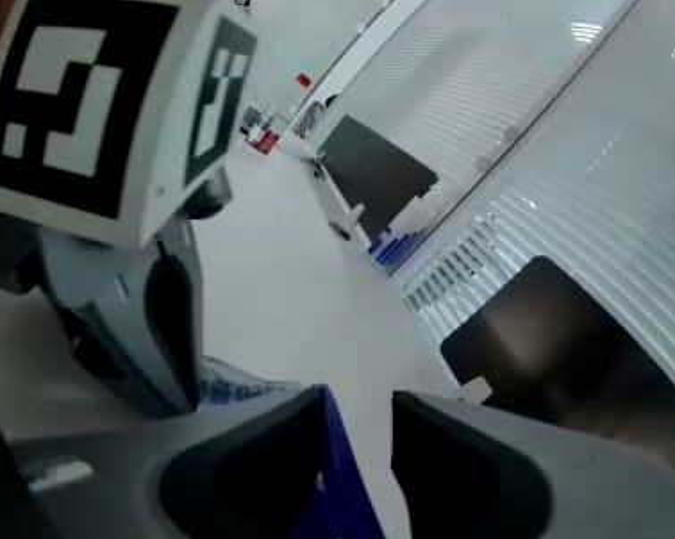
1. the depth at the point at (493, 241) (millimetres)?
453 millimetres
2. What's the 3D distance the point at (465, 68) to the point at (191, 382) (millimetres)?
940 millimetres
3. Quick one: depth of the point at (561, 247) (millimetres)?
350 millimetres
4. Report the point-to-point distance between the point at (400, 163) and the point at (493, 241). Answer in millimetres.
353 millimetres
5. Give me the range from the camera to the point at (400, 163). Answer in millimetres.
684 millimetres
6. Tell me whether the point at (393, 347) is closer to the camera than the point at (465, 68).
yes
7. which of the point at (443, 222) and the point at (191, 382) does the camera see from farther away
the point at (443, 222)
